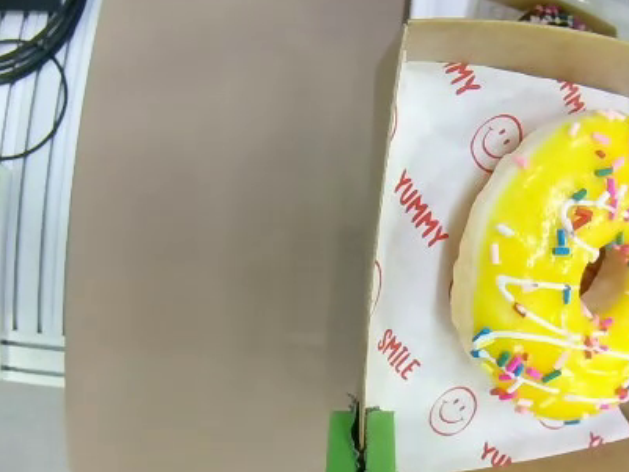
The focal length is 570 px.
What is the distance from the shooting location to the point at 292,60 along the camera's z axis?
17.76 inches

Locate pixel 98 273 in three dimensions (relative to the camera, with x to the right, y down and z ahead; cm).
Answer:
(-17.6, 2.8, 44.0)

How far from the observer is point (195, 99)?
0.44 metres

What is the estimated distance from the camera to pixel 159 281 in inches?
17.65

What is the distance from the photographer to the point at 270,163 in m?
0.46

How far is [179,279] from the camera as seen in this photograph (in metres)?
0.45

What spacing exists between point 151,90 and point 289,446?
0.32 meters

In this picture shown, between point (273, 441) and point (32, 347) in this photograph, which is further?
point (32, 347)

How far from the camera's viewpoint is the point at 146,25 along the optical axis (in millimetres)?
430

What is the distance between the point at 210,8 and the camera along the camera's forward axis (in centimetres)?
43.7

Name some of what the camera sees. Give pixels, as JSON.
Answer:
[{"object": "box", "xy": [455, 182]}]

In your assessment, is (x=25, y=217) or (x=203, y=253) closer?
(x=203, y=253)

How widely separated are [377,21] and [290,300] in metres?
0.25

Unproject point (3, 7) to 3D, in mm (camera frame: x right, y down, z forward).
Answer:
(-338, -255, 523)

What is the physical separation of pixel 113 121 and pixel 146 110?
28 millimetres

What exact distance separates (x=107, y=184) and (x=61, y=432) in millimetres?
1118

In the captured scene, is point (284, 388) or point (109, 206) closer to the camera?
point (109, 206)

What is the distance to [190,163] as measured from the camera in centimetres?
44.5
